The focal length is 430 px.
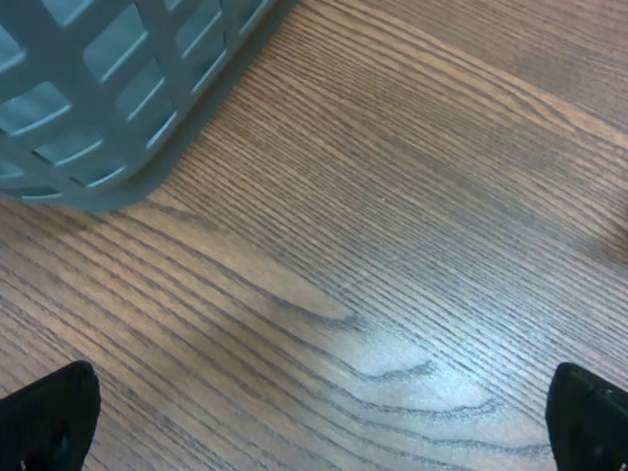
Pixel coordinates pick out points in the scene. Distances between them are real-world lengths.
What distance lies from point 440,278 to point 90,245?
6.59 inches

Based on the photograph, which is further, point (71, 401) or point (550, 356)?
point (550, 356)

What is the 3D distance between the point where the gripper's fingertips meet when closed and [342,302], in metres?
0.101

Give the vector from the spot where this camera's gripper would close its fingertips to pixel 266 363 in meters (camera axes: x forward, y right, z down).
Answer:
(0.092, -0.021, 0.022)

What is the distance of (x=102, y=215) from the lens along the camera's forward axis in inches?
8.24

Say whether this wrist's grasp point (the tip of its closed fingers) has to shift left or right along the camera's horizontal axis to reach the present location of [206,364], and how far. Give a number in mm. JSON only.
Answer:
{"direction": "left", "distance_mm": 47}

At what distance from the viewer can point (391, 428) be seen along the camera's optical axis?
0.178 meters

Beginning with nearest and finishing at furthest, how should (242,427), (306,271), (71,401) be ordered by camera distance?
(71,401) → (242,427) → (306,271)

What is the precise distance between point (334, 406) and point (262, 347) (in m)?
0.040

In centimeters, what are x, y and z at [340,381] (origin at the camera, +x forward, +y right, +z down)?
(18.4, 1.2, 6.3)

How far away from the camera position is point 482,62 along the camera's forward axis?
9.40 inches

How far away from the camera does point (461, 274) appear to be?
199 mm

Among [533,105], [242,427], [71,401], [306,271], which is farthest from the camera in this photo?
[533,105]

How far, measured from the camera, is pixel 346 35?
0.245 m

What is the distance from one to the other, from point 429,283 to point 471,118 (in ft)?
0.311

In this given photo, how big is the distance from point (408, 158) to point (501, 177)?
0.048 meters

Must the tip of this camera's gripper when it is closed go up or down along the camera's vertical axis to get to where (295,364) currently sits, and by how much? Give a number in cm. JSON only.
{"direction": "down", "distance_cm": 2.3}

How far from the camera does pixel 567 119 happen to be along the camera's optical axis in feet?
0.742

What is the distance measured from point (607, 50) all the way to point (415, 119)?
0.125m

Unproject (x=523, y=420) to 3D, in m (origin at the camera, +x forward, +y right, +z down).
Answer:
(0.178, 0.089, 0.079)

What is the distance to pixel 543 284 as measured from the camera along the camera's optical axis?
0.197 meters

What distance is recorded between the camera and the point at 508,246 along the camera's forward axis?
8.01 inches

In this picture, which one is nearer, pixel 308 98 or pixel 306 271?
pixel 306 271

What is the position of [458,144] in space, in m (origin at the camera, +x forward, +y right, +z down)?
(0.222, 0.076, -0.048)

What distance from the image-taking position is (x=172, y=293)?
197mm

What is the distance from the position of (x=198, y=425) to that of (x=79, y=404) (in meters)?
0.101

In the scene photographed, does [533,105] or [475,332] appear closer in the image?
[475,332]
